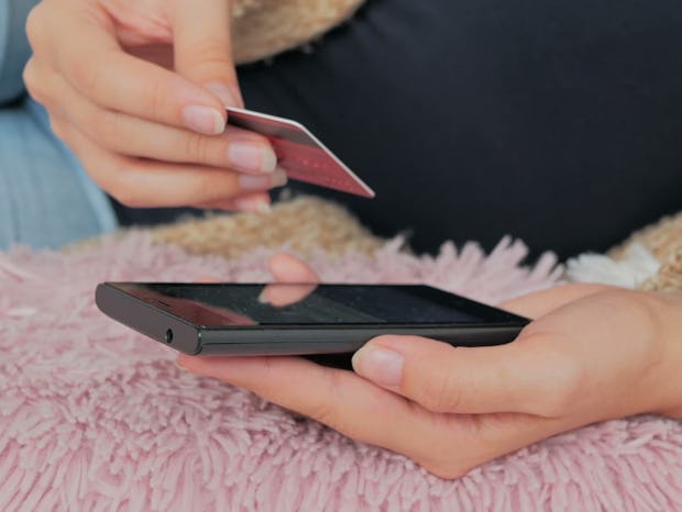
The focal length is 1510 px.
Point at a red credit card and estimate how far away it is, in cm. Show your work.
Position in the image: (300, 152)
Edge pixels: (230, 108), (372, 197)
Size in the image = √((372 - 230)² + (197 - 108)²) = 168 px
Physical size ≈ 5.6 cm
Depth = focal length × physical size / size in the image = 1510 × 5.6 / 168 = 50.3 cm
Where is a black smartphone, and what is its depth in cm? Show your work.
Position in the image: (297, 315)
Edge pixels: (99, 305), (525, 322)
Size in the image = √((525 - 99)² + (322 - 305)²) = 426 px
Physical size ≈ 12.4 cm
Depth = focal length × physical size / size in the image = 1510 × 12.4 / 426 = 44.0 cm
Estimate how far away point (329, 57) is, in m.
0.666
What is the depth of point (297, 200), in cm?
67.8
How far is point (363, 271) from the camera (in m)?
0.580
